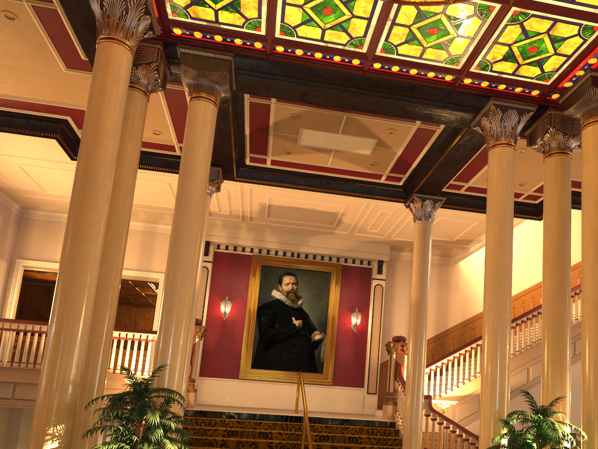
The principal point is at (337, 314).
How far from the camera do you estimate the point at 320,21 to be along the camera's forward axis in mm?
5880

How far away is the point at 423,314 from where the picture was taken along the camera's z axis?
9.55 metres

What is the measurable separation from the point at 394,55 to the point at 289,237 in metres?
7.98

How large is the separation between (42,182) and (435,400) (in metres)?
10.0

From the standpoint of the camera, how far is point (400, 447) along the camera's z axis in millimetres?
9456

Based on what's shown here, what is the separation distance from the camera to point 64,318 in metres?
4.70

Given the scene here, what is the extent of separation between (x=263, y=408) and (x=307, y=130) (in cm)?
751

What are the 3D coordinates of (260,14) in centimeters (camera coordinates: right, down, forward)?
(-95, -345, 583)

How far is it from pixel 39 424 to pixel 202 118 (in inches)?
149

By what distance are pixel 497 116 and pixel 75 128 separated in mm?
6964

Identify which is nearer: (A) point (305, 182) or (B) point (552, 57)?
(B) point (552, 57)

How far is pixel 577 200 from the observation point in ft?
32.9

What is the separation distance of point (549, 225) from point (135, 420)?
18.1 ft

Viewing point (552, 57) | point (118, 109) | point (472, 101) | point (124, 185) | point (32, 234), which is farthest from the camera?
point (32, 234)

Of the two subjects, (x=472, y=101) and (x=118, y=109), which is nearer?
(x=118, y=109)

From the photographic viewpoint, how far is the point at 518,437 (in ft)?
17.3

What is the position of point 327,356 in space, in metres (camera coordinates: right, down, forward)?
(-0.31, 1.16, 14.05)

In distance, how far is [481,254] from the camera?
15.6 meters

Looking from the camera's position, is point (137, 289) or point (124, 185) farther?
point (137, 289)

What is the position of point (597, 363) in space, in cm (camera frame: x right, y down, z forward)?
(286, 53, 560)

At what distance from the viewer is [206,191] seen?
609 cm

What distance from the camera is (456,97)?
22.8 feet

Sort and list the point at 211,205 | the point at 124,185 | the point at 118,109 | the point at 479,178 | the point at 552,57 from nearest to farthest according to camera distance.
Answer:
1. the point at 118,109
2. the point at 124,185
3. the point at 552,57
4. the point at 479,178
5. the point at 211,205
